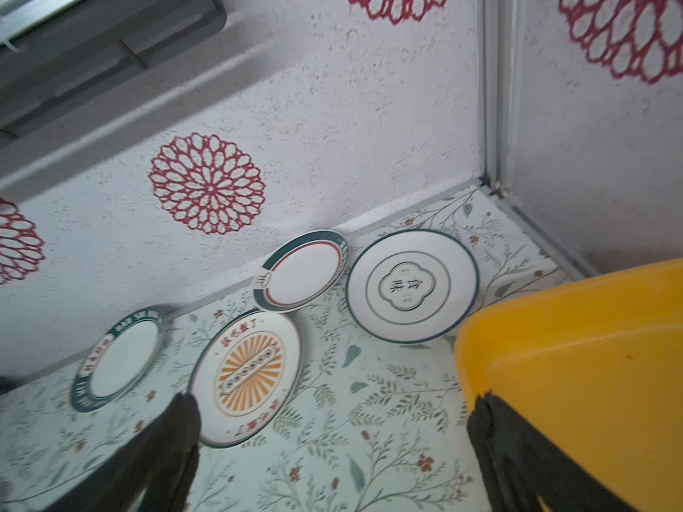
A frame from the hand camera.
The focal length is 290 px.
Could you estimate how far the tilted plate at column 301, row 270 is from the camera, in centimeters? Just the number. 50.5
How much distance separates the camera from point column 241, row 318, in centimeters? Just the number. 46.3
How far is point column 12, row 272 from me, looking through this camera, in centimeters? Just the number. 48.5
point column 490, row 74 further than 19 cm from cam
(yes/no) Yes
